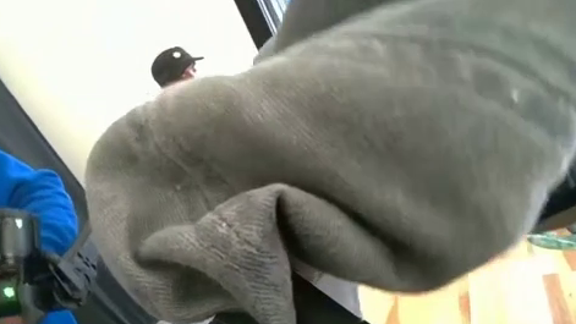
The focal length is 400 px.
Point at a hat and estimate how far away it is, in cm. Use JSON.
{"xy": [175, 59], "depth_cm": 160.0}
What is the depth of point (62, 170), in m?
2.256
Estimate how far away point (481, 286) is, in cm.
58.2
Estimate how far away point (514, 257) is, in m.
0.595
